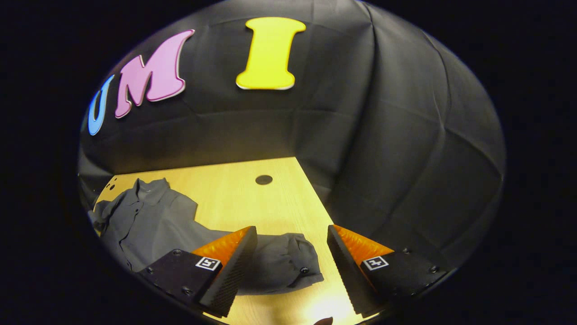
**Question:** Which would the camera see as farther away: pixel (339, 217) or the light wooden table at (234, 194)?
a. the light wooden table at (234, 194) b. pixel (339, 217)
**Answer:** b

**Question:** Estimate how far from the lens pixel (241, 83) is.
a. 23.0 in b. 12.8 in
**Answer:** b

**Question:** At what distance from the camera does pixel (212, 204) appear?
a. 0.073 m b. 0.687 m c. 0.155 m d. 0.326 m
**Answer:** d

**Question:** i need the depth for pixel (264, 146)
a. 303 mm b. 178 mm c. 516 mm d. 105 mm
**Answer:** c

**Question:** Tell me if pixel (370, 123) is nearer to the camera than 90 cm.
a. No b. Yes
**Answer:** b

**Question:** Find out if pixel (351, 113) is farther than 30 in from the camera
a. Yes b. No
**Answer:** b

